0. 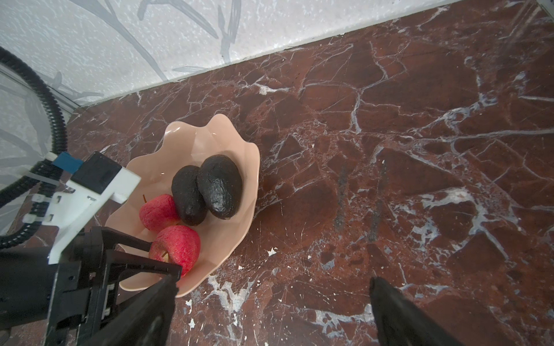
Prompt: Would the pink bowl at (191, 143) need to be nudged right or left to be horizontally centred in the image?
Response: right

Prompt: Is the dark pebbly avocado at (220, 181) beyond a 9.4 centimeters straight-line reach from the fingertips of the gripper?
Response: yes

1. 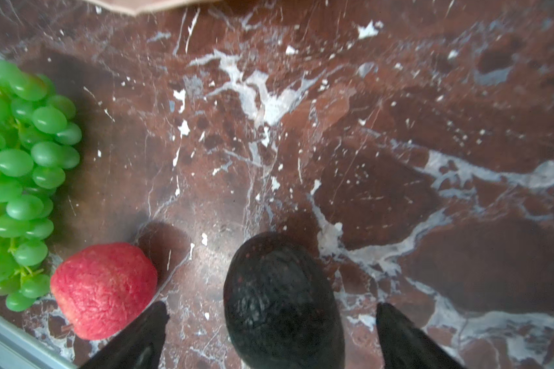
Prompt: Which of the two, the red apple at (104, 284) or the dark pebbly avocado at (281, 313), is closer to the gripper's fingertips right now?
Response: dark pebbly avocado

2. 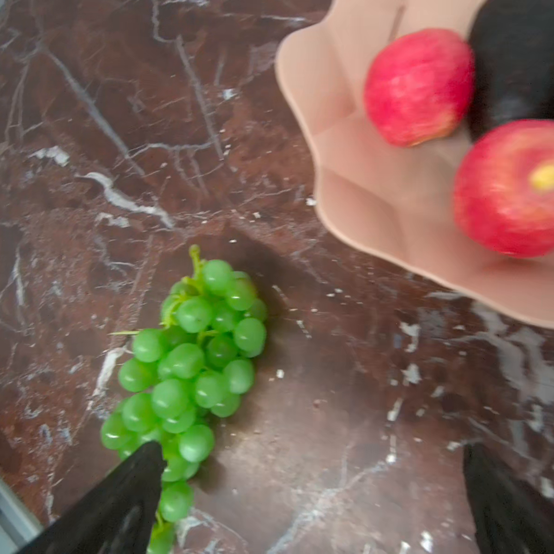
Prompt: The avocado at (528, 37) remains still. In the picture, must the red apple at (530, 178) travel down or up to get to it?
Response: up

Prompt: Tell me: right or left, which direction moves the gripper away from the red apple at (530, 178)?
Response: left

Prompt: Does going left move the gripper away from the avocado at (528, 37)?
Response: yes

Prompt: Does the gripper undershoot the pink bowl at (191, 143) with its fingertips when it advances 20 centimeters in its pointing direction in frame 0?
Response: yes

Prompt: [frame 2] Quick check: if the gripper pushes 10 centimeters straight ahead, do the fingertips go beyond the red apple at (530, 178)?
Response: yes

